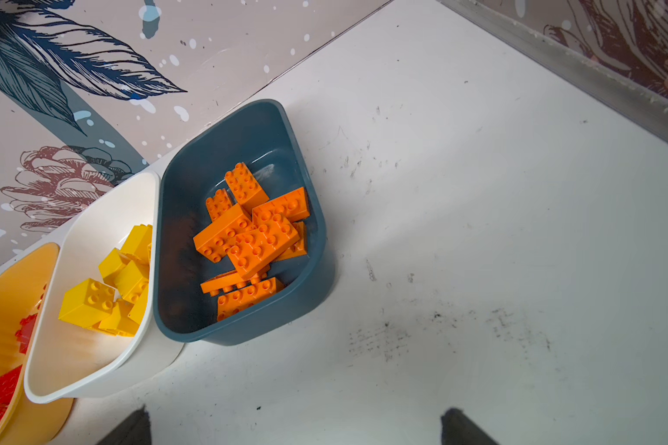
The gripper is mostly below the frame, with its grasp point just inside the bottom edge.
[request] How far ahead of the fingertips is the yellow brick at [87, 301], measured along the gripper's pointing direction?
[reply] Approx. 19.1 centimeters
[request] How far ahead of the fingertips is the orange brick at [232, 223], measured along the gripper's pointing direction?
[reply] Approx. 23.1 centimeters
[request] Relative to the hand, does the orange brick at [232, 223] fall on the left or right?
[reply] Left
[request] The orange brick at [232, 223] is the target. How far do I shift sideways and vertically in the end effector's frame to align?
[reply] 6.9 centimeters to the left and 2.1 centimeters down
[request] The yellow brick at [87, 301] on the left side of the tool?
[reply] Yes
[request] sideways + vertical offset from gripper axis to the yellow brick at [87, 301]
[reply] 22.0 centimeters to the left and 8.7 centimeters down
